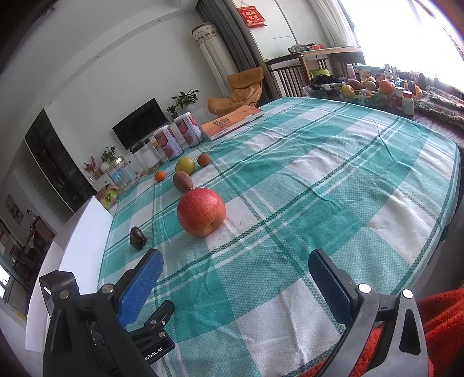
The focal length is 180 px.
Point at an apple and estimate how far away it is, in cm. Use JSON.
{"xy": [200, 208], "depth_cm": 22.1}
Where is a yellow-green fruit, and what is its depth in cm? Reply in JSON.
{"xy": [186, 164], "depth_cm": 41.6}
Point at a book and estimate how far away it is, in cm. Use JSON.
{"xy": [224, 125], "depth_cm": 57.1}
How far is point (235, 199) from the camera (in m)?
0.29
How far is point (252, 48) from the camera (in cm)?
180.3
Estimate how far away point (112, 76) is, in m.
1.91
